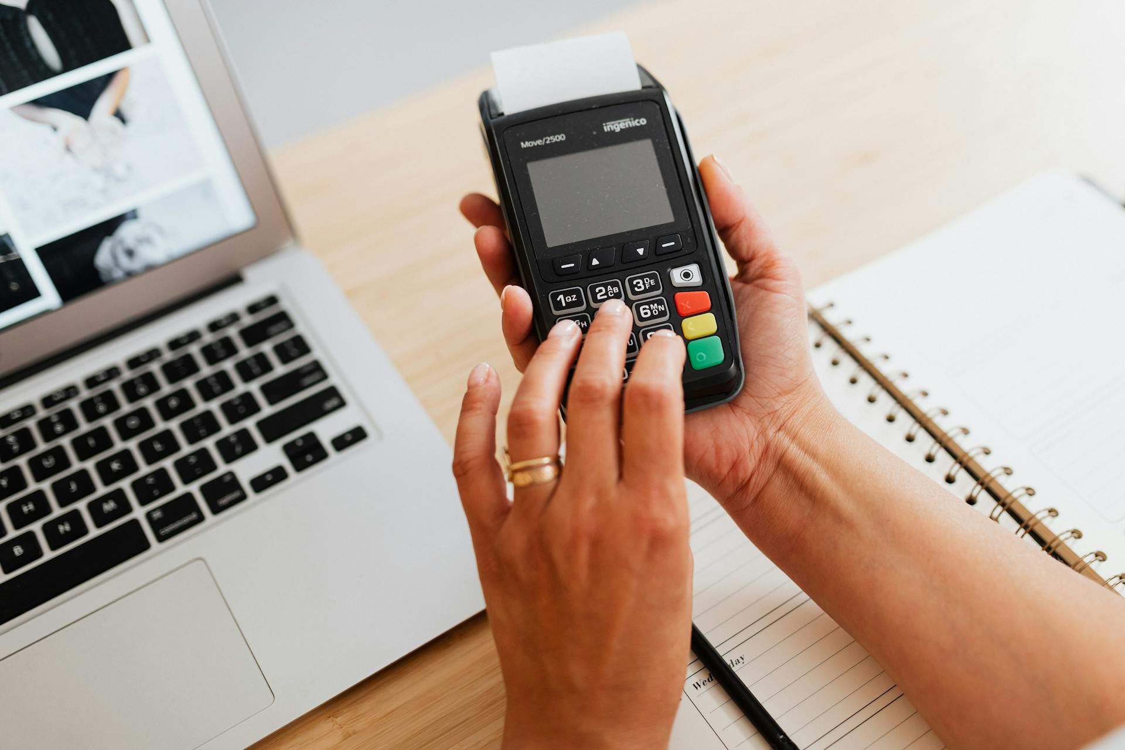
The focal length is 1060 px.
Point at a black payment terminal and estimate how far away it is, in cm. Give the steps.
Location: (618, 225)
Edge pixels: (493, 94), (732, 394)
Apparent size = sqrt((732 - 493)^2 + (394 - 94)^2) = 384 px
True size ≈ 15.8 cm
Distance = focal length * true size / apparent size = 1060 * 15.8 / 384 = 43.6 cm
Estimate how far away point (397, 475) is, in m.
0.45
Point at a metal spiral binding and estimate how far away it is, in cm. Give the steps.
Location: (962, 456)
Edge pixels: (809, 314), (1117, 588)
Apparent size = sqrt((1117 - 809)^2 + (588 - 314)^2) = 412 px
True size ≈ 16.5 cm
Distance = focal length * true size / apparent size = 1060 * 16.5 / 412 = 42.5 cm
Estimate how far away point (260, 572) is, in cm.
42.3
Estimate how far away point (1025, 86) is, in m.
0.59
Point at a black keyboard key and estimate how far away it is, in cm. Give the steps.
Location: (300, 414)
Edge pixels: (261, 432), (340, 395)
Apparent size = sqrt((340 - 261)^2 + (432 - 395)^2) = 87 px
True size ≈ 3.8 cm
Distance = focal length * true size / apparent size = 1060 * 3.8 / 87 = 46.3 cm
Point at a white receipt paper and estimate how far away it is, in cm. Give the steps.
Location: (563, 71)
Edge pixels: (496, 82), (634, 60)
Apparent size = sqrt((634 - 496)^2 + (82 - 60)^2) = 140 px
True size ≈ 5.9 cm
Distance = focal length * true size / apparent size = 1060 * 5.9 / 140 = 44.7 cm
